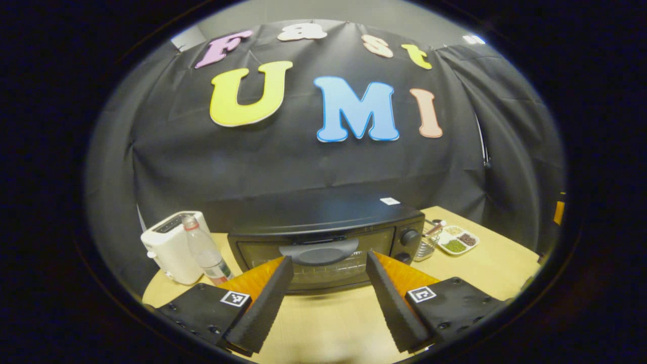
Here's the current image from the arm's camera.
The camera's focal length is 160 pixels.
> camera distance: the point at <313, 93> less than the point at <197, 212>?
no
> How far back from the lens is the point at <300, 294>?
10.3 inches
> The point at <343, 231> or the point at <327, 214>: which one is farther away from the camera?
the point at <327, 214>
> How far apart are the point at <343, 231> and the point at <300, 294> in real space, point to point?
8.2 inches
